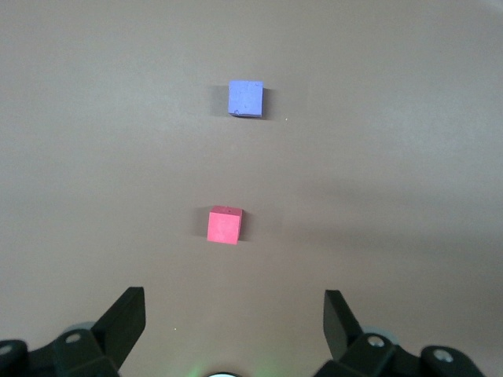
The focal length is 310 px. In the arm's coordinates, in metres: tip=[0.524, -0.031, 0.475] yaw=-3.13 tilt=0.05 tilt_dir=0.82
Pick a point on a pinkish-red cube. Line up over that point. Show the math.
Pinkish-red cube: pixel (224, 225)
Spot straight below the gripper: (256, 193)
Error right in the image: about -0.064 m
Error up in the image: about -0.056 m
Image right, in the arm's axes = (cos(yaw), sin(yaw)) = (cos(-3.13), sin(-3.13)) = (-1.000, -0.012)
Image up, in the arm's axes = (-sin(yaw), cos(yaw)) = (0.012, -1.000)
Move = error right * image right + error up * image up = -0.064 * (-1.000, -0.012) + (-0.056) * (0.012, -1.000) = (0.063, 0.057) m
New position = tip + move = (0.524, -0.031) + (0.063, 0.057) = (0.587, 0.026) m
Length of the move = sqrt(0.063^2 + 0.057^2) = 0.085 m
Lined up already (within 0.02 m)? 0.085 >= 0.02, so no
